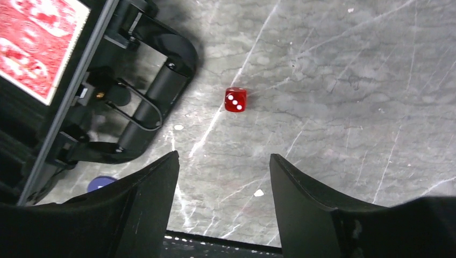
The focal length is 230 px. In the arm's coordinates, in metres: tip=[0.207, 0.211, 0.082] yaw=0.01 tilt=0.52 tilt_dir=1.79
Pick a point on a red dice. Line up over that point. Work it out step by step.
Red dice: pixel (236, 93)
Where the gripper would land: (235, 120)
Gap right in the picture ≈ 0.002 m
Gap up in the picture ≈ 0.029 m
Picture right, in the arm's axes = (cos(yaw), sin(yaw)) = (cos(0.01), sin(0.01)) = (1.000, 0.010)
Picture up, in the arm's axes = (-sin(yaw), cos(yaw)) = (-0.010, 1.000)
Move = gap right * picture right + gap up * picture up = 0.002 * (1.000, 0.010) + 0.029 * (-0.010, 1.000) = (0.002, 0.029) m
Target = tip + move = (0.207, 0.211) + (0.002, 0.029) = (0.209, 0.240) m
Length of the move = sqrt(0.002^2 + 0.029^2) = 0.029 m
Lined up before the move (within 0.02 m)? 0.029 >= 0.02, so no
